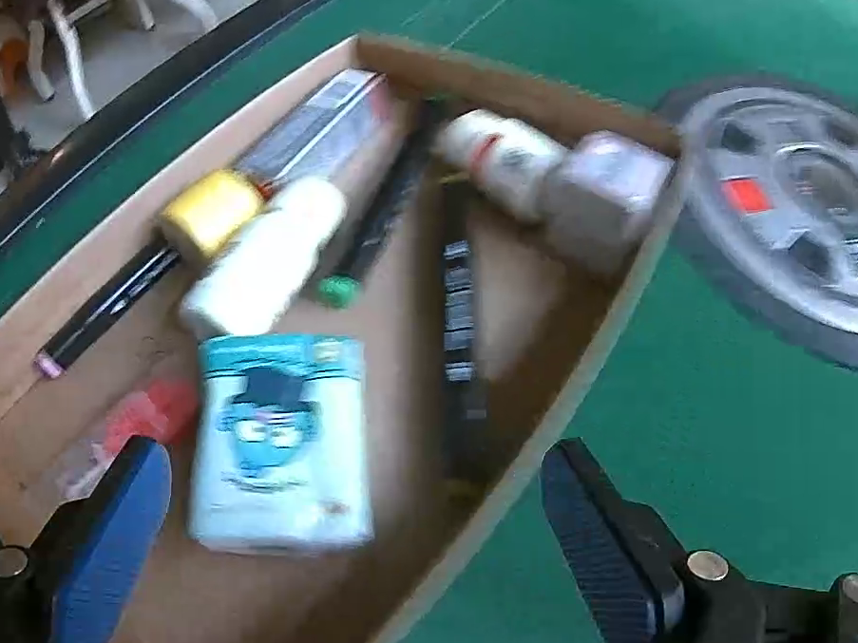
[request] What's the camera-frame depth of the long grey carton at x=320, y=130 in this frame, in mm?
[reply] The long grey carton at x=320, y=130 sits about 275 millimeters away.
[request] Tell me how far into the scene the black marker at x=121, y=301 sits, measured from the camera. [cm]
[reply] 25.6 centimeters, roughly.
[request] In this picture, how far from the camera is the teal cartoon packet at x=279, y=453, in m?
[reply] I'd estimate 0.176 meters.
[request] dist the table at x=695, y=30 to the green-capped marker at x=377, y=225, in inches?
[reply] About 12.3 inches, straight-line.
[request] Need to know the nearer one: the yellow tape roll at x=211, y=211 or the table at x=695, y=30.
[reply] That would be the yellow tape roll.
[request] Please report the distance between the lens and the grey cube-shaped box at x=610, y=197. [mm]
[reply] 198 millimeters, roughly.
